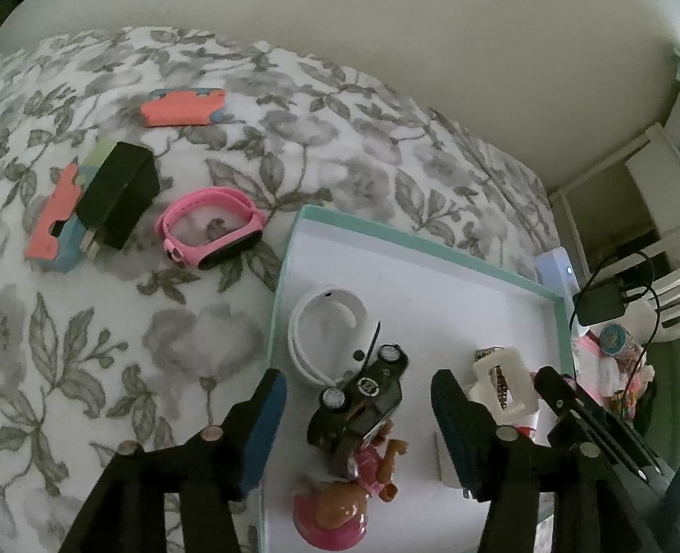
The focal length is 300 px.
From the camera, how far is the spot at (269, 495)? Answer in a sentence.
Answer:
The depth of the spot at (269, 495) is 132 millimeters.
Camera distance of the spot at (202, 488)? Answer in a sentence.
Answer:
The depth at the spot at (202, 488) is 53 millimeters.
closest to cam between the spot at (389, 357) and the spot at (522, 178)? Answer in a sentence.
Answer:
Between the spot at (389, 357) and the spot at (522, 178), the one more in the foreground is the spot at (389, 357).
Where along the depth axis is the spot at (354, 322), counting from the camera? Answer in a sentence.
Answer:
The distance from the camera to the spot at (354, 322) is 191 millimeters.
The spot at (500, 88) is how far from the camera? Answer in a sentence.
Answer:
The distance from the camera to the spot at (500, 88) comes out to 338 millimeters.
